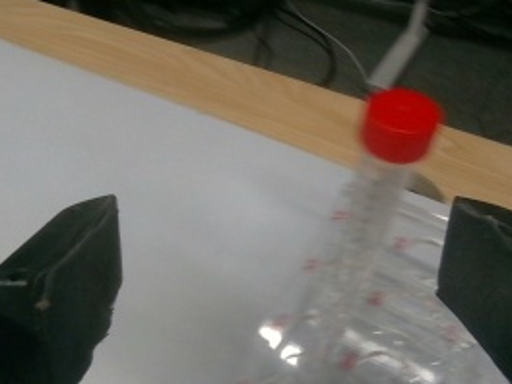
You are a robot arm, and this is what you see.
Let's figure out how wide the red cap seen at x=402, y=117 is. Somewhere near 2 cm.
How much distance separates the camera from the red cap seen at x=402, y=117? That's 11 cm.
